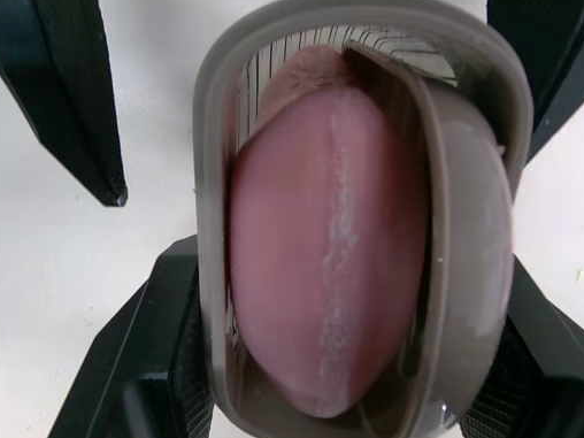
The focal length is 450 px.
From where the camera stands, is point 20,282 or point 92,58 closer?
point 92,58

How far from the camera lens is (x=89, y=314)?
136 millimetres

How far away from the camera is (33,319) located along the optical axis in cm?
13.5

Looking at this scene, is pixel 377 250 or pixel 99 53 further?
pixel 99 53

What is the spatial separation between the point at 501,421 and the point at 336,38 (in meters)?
0.062

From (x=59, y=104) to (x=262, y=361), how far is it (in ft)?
0.165

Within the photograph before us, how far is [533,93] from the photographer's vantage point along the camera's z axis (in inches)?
2.90

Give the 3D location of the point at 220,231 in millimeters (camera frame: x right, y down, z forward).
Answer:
(-10, 2, 61)

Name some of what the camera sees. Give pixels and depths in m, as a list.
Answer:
- pink soap bar (312,264): 0.055 m

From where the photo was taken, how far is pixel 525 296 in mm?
69

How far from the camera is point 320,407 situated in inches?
2.43

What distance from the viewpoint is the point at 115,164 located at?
0.078 metres

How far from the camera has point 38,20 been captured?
0.203 feet

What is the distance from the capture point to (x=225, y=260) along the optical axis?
0.205 ft

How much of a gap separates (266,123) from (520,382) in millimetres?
49

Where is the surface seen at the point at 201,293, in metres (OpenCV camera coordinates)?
(-0.013, 0.010, 0.063)

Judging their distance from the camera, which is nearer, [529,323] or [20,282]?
[529,323]
